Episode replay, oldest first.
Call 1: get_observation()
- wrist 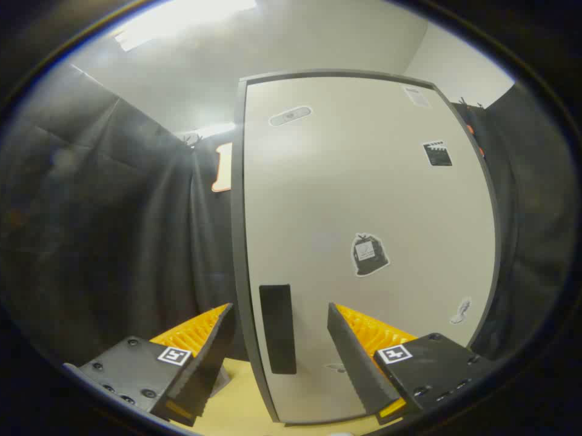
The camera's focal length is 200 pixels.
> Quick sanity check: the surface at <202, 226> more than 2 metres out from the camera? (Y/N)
N
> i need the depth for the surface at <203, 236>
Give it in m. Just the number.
0.915
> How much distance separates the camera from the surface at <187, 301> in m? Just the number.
0.753
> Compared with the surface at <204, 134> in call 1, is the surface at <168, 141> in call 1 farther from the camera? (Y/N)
N
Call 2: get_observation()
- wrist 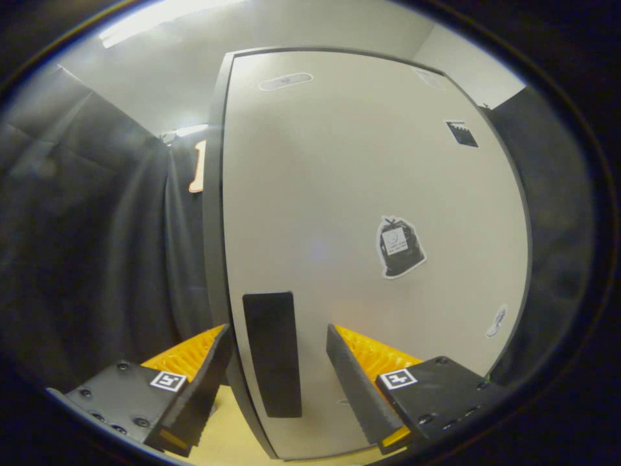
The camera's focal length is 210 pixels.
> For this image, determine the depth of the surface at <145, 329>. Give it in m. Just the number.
0.541
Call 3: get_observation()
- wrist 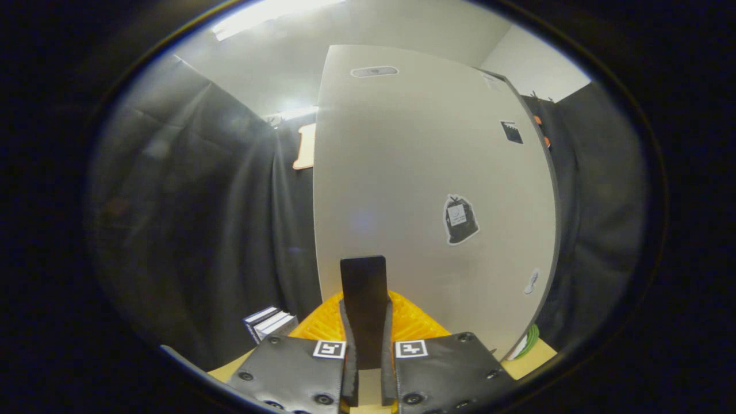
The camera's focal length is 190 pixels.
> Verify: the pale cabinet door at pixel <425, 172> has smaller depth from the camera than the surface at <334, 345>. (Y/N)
N
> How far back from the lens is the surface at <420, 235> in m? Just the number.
0.163
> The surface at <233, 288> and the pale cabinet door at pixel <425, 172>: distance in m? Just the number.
0.918
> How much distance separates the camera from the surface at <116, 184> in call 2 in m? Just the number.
0.603
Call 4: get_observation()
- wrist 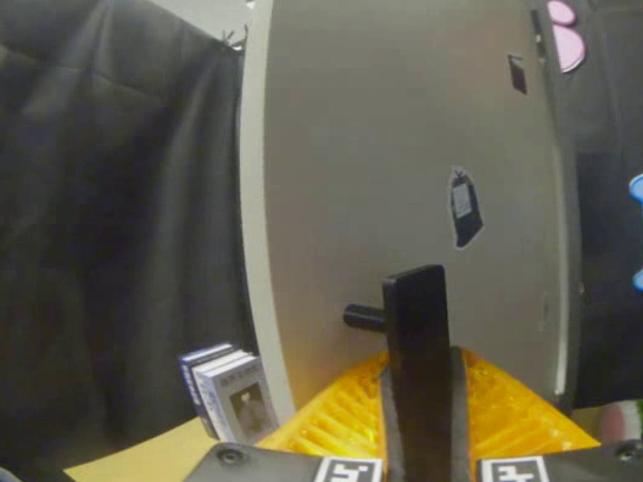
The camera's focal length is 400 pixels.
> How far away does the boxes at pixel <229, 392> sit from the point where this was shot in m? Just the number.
0.781
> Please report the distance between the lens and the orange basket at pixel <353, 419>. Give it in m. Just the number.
0.100
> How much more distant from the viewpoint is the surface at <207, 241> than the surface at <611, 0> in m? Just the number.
0.473
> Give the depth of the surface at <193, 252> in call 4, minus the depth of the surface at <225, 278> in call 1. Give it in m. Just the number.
0.152
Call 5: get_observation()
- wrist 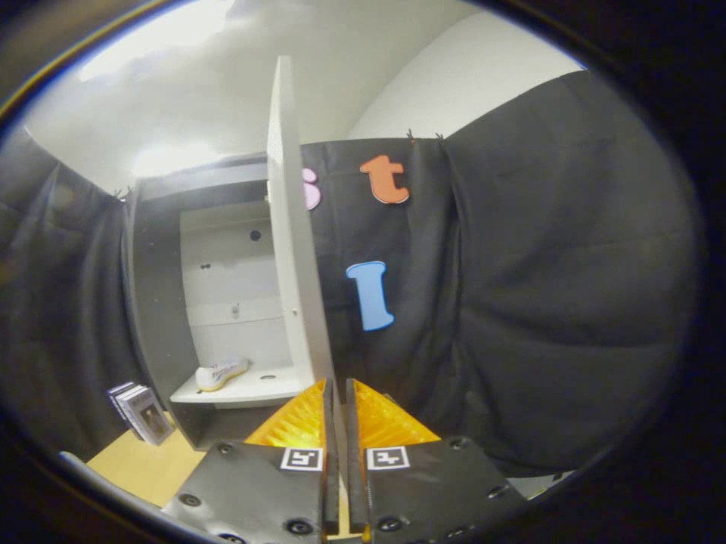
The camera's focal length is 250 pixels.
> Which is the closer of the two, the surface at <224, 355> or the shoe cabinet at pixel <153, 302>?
shoe cabinet at pixel <153, 302>
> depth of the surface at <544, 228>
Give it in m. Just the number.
0.590
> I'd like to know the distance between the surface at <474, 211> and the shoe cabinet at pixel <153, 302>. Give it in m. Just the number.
1.080
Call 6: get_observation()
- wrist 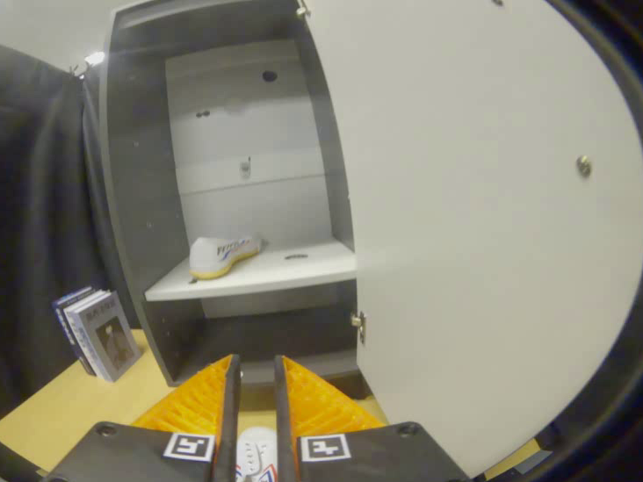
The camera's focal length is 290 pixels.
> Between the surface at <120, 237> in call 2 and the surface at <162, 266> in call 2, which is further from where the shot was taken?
surface at <162, 266> in call 2
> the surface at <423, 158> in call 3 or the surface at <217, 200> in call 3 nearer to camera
surface at <423, 158> in call 3
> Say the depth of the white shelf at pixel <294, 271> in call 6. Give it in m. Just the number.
0.438
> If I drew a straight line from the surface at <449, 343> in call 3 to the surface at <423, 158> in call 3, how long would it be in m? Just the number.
0.170
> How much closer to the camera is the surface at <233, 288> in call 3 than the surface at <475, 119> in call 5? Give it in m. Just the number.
0.148
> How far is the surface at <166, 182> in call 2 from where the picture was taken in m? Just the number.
0.857
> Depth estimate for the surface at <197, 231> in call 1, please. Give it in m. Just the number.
0.910
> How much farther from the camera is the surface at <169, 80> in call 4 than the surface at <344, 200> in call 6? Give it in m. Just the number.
0.477
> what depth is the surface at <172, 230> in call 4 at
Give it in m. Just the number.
0.990
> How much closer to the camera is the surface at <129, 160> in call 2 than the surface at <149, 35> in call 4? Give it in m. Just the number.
0.244
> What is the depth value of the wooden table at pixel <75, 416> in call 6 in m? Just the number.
0.336
